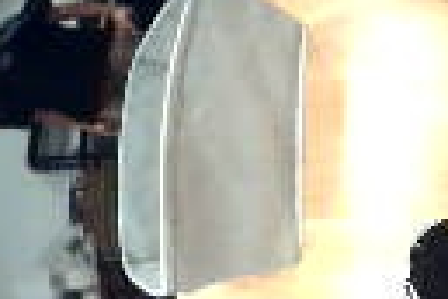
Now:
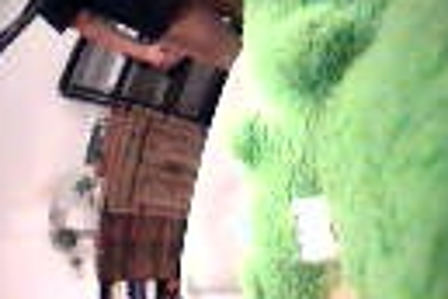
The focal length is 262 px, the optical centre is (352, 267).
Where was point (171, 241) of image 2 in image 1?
hidden
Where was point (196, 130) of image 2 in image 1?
hidden
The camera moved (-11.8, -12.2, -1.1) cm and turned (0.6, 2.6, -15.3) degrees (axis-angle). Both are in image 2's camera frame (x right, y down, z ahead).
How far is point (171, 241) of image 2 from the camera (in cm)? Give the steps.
Match in image 1: hidden, so can't triangulate
Depth by eye ~ 203.0 cm
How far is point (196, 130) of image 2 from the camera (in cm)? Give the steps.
Match in image 1: hidden, so can't triangulate
Depth by eye ~ 181.7 cm
